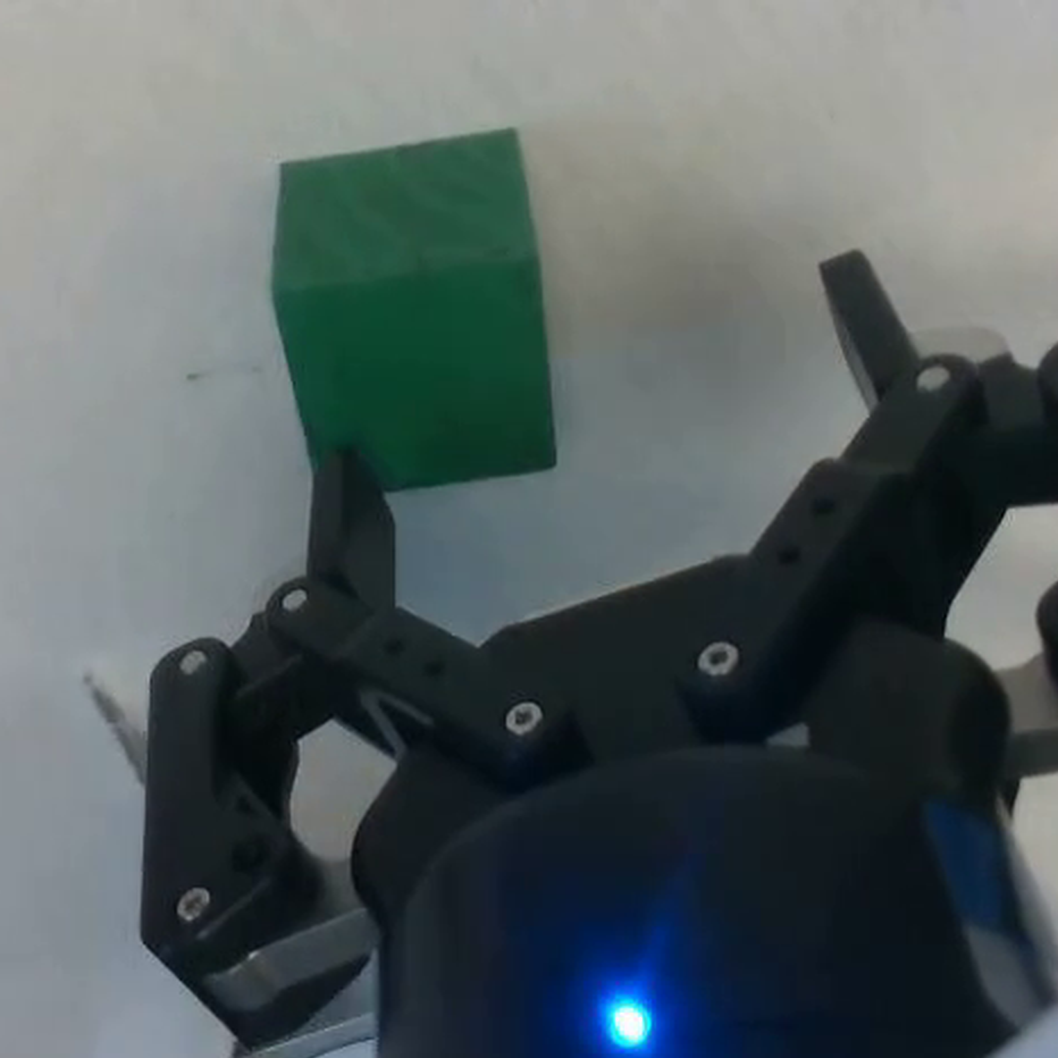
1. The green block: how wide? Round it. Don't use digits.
five centimetres
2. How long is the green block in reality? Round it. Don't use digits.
seven centimetres
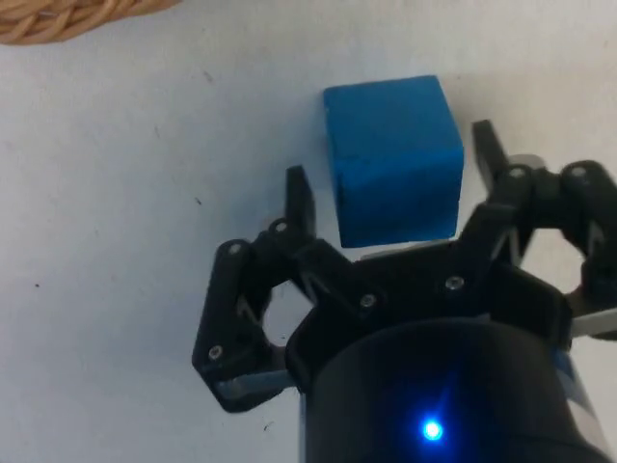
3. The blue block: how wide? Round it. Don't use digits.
five centimetres
